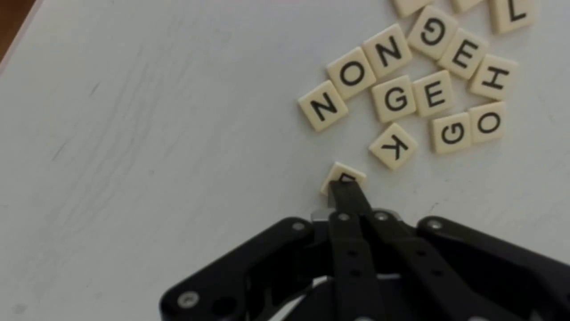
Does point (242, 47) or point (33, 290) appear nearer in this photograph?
point (242, 47)

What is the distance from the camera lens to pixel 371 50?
0.504ft

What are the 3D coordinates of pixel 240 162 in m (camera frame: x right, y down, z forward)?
(-0.024, 0.000, 0.170)

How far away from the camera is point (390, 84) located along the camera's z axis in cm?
15.9

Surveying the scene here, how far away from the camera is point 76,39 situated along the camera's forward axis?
151mm

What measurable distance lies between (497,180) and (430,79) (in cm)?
7.2

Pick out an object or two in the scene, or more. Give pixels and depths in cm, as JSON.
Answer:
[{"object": "letter tile", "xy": [341, 173], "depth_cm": 17.3}]

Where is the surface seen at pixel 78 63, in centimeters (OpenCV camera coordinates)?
(-9.8, -4.6, 15.4)

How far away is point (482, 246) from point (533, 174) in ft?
0.34

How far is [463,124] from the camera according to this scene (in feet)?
0.55

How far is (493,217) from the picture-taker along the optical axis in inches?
7.37

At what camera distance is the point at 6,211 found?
171mm

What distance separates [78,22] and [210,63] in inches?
2.41

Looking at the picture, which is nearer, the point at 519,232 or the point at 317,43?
the point at 317,43

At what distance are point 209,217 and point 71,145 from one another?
0.254 ft

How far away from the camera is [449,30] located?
15.3 cm

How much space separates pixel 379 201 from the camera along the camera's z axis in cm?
18.0
